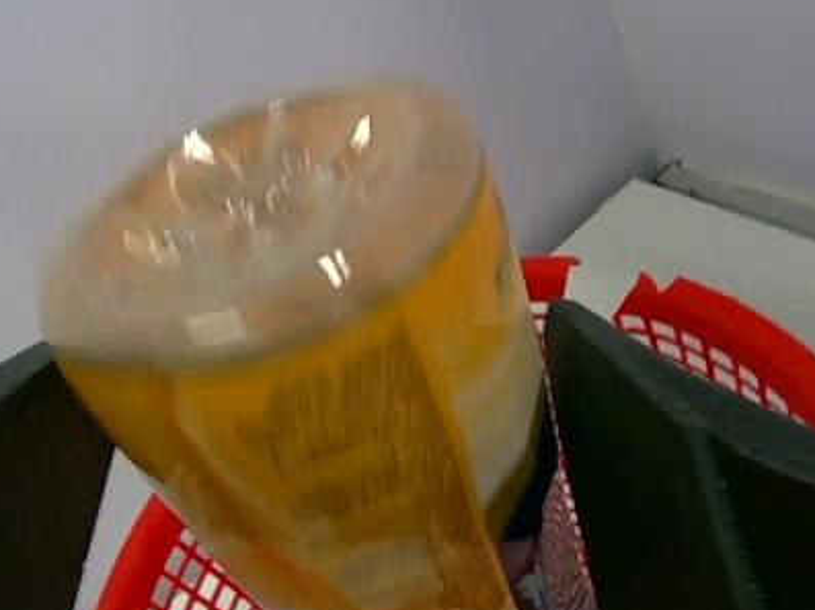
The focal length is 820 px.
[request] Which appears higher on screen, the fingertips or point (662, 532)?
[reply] the fingertips
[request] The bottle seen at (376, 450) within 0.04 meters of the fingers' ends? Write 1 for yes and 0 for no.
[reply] 0
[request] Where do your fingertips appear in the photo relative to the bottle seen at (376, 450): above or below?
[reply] above
